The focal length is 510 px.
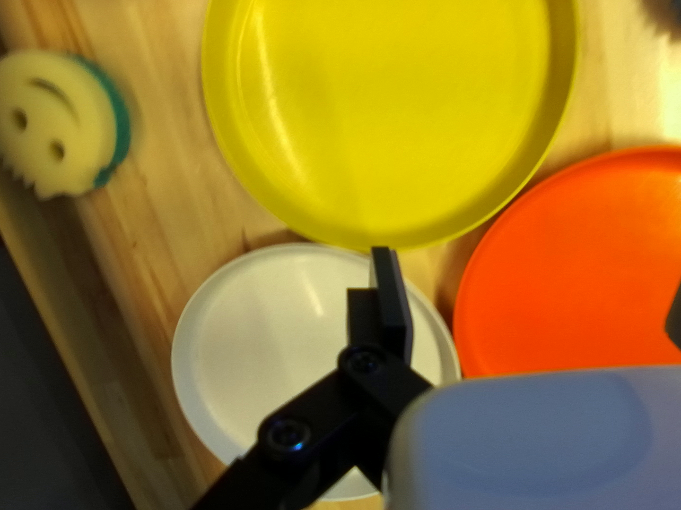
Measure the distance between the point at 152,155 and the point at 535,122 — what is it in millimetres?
292

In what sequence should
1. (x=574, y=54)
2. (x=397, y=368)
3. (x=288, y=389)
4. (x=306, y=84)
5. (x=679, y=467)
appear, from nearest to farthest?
(x=679, y=467) < (x=397, y=368) < (x=574, y=54) < (x=306, y=84) < (x=288, y=389)

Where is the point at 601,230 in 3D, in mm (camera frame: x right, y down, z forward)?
(193, -18, 377)

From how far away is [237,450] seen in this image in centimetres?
48.5

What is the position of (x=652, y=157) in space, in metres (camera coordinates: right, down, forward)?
(0.213, -0.066, 0.350)

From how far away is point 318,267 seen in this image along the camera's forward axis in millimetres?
415

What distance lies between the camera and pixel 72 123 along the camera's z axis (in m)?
0.36

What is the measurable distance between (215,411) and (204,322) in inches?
3.77

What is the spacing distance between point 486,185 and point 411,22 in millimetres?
126

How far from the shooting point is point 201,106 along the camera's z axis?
387 millimetres

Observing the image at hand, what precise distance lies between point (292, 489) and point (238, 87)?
339mm

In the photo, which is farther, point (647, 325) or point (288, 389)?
point (288, 389)

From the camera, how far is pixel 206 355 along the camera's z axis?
459 mm

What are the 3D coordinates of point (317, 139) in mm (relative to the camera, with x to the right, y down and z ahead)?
(-18, -87, 381)

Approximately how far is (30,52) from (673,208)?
46.5 cm

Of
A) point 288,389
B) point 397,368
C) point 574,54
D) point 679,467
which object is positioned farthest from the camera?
point 288,389

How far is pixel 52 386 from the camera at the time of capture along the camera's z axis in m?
0.59

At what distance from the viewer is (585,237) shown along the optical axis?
380mm

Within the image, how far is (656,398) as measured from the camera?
73 millimetres

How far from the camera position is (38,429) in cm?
56.0

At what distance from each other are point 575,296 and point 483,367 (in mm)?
92

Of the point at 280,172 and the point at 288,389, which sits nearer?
the point at 280,172

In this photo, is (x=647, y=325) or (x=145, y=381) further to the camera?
(x=145, y=381)
